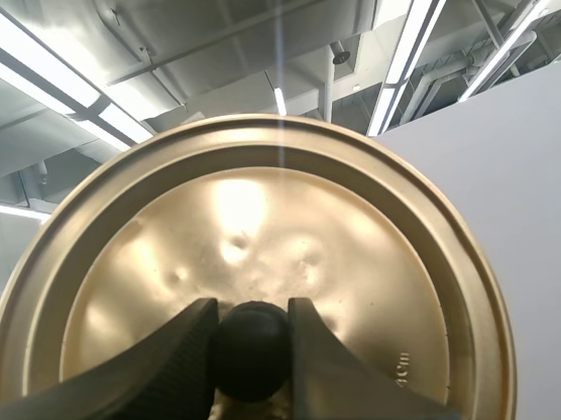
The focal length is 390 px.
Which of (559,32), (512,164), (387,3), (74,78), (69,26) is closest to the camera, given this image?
(512,164)

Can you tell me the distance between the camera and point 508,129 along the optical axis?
49.0 centimetres

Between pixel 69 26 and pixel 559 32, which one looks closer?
pixel 69 26

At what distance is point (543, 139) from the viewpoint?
18.61 inches

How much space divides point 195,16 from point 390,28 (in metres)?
1.455

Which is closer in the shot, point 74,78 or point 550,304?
point 550,304

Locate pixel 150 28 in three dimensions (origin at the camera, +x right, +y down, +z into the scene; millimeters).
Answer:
(-652, -916, 2008)

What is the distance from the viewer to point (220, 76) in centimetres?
244.3

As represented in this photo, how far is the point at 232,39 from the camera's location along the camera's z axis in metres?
2.205

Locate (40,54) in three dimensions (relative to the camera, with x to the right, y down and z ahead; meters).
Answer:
(-0.677, -0.440, 1.135)

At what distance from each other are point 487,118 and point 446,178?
0.105 m

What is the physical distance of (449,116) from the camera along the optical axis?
51.9cm

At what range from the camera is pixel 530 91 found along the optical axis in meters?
0.504

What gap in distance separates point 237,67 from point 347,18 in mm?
712

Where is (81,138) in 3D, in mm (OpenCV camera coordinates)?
(-1275, -459, 2559)

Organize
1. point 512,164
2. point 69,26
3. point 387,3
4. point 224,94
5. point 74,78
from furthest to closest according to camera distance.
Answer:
1. point 224,94
2. point 387,3
3. point 69,26
4. point 74,78
5. point 512,164

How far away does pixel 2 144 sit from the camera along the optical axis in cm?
239.3

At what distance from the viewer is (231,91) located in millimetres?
2737

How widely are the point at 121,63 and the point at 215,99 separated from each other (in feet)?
2.424

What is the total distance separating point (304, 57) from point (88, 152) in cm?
174.3

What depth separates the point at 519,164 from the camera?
1.533 feet

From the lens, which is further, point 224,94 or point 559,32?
point 559,32

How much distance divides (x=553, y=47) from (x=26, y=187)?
4620 mm
